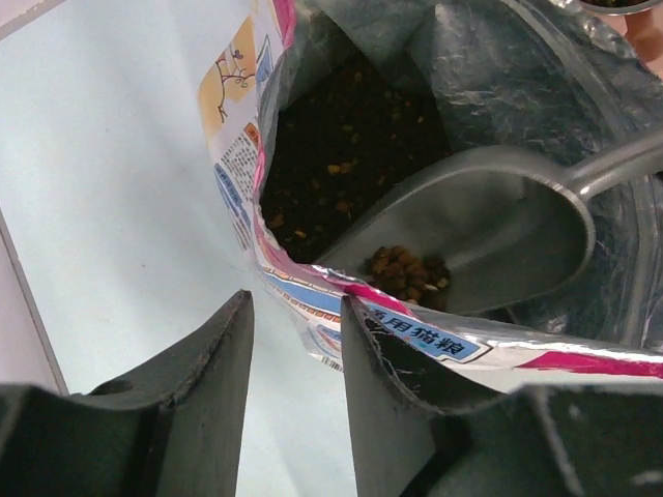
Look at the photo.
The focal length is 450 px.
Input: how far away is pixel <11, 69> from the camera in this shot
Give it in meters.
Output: About 0.519m from the camera.
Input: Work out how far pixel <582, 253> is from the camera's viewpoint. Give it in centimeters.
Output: 19.2cm from the camera.
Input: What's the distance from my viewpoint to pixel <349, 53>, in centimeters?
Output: I'd say 33.0cm.
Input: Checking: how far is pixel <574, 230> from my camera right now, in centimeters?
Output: Maybe 18.9cm.
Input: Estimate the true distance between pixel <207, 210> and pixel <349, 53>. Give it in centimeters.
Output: They're about 23.6cm apart.
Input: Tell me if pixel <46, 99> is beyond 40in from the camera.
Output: No.
